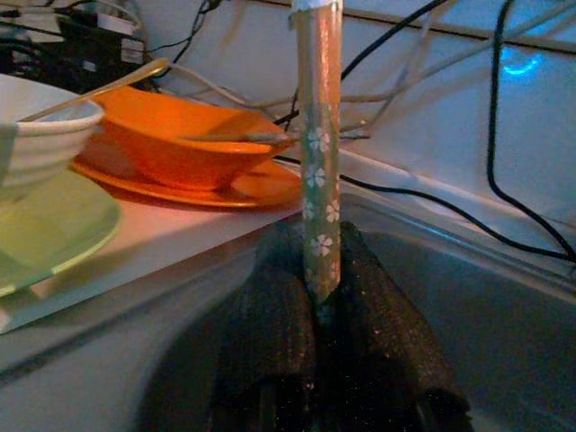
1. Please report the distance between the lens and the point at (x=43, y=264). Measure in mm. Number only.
168
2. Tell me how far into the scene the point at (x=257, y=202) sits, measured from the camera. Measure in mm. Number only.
305
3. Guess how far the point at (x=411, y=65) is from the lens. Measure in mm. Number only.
402
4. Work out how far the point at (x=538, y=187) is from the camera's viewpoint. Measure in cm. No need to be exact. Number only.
37
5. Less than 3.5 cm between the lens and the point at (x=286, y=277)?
no
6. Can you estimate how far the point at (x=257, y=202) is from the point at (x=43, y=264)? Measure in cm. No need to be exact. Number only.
17
